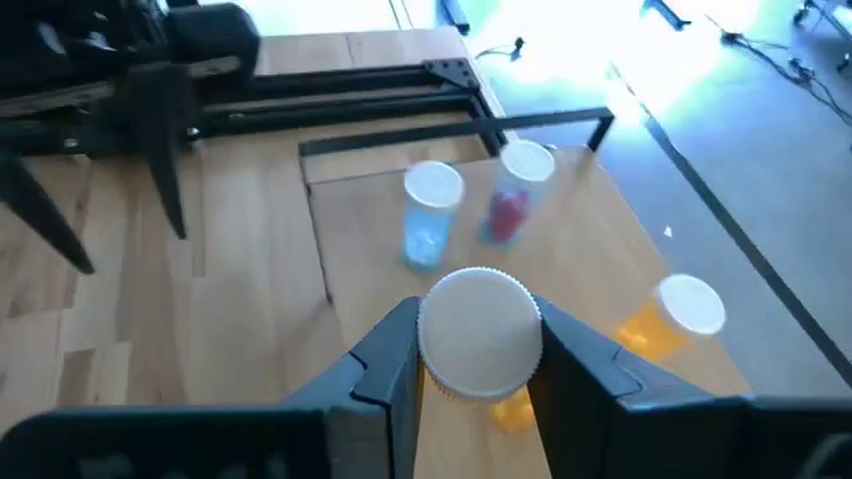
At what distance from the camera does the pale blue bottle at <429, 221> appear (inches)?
7.8 inches
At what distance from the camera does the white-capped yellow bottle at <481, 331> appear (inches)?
3.3 inches
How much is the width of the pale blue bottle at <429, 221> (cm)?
2.2 centimeters
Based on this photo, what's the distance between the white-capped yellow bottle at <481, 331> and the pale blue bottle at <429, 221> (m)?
0.116 meters
